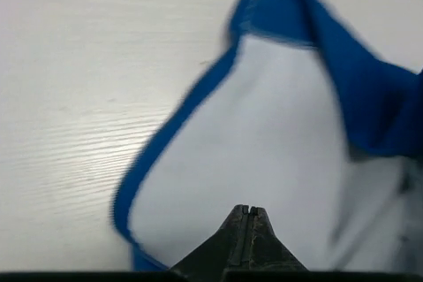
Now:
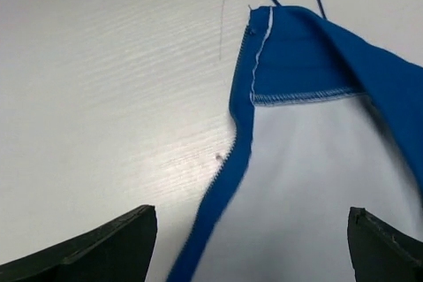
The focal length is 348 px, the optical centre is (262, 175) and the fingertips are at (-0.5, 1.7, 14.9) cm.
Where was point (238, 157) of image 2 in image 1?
[223, 66]
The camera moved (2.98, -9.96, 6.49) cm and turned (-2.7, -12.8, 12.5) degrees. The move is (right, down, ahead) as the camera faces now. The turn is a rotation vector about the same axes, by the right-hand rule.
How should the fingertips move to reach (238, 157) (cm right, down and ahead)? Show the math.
In image 1: (223, 66)
Lens distortion: small
With the camera's turn undone = (223, 66) rotated by (2.7, 12.8, -12.5) degrees = (276, 51)
Parallax in y = 51 - 157 = -106 px
Pixels from centre = 51 - 175 = -124 px
Depth = (focal length * move down - pixels from centre * move ahead) / parallax = (348 * (-9.96) - (-124) * 6.49) / (-106) = (-3466.08 - (-804.76)) / (-106) = -2661.32 / (-106) = 25.1 cm
Right of the camera = (x - centre x) * depth / focal length = (238 - 262) * 25.1 / 348 = -1.7 cm
Down from the camera = (y - centre y) * depth / focal length = (157 - 175) * 25.1 / 348 = -1.3 cm
From the fingertips = (right, down, depth) - fingertips = (-1.7, -1.3, 25.1) - (-0.5, 1.7, 14.9) = (-1.2, -3.0, 10.2) cm
Between the fingers? no
